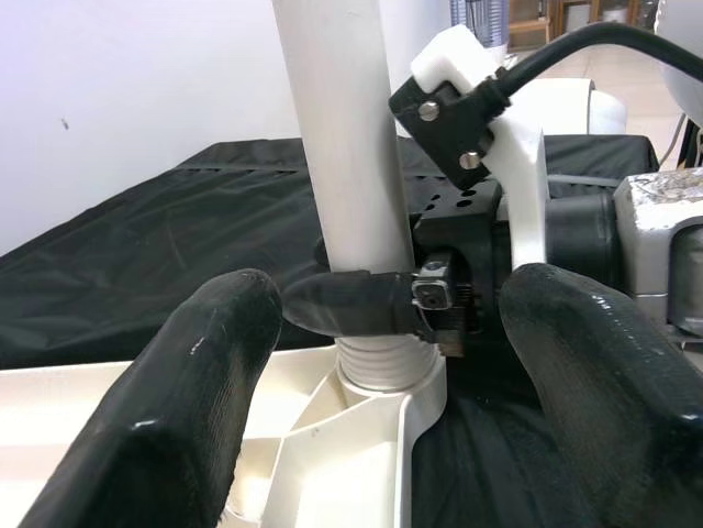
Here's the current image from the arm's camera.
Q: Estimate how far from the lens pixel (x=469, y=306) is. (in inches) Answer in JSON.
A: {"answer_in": 6.7}
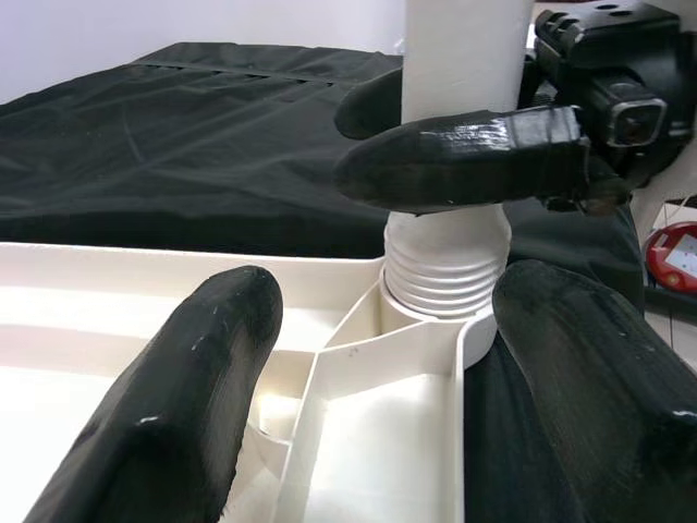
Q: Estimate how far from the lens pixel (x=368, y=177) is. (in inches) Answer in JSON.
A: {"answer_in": 5.4}
